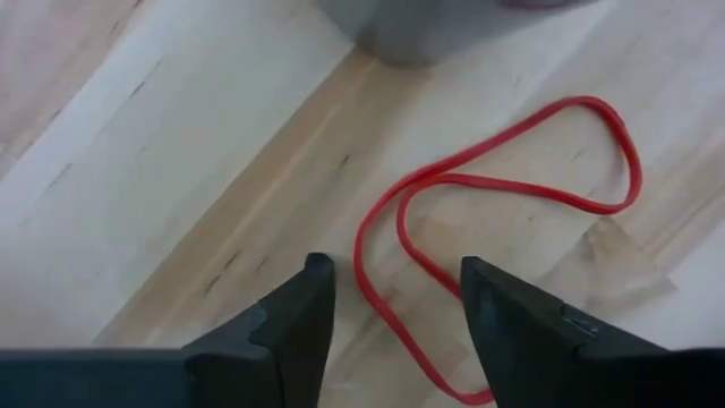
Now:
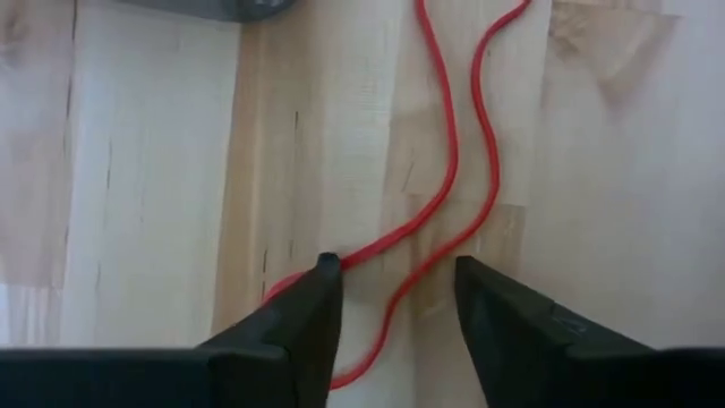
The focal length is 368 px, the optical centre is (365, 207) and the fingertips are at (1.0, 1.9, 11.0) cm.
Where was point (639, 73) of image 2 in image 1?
[622, 308]
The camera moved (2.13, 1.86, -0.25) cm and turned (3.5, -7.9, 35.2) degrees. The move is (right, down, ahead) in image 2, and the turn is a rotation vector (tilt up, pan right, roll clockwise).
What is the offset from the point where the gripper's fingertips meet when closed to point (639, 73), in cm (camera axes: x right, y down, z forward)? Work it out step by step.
Same point in image 1: (622, 308)
Lens distortion: small
With the camera's turn undone = (622, 308) rotated by (-3.5, 7.9, -35.2) degrees = (726, 139)
Shift in x = 726 - 639 = 87 px
Pixels from centre = 726 - 365 = 361 px
Depth = (focal length * move right - pixels from centre * move ahead) / shift = (368 * 2.13 - 361 * (-0.25)) / 87 = (783.84 - (-90.25)) / 87 = 874.09 / 87 = 10.0 cm
Right of the camera = (x - centre x) * depth / focal length = (639 - 365) * 10.0 / 368 = 7.4 cm
Down from the camera = (y - centre y) * depth / focal length = (73 - 207) * 10.0 / 368 = -3.6 cm
From the fingertips = (right, down, depth) - fingertips = (7.4, -3.6, 10.0) - (1.0, 1.9, 11.0) = (6.4, -5.5, -1.0) cm
Between the fingers? no
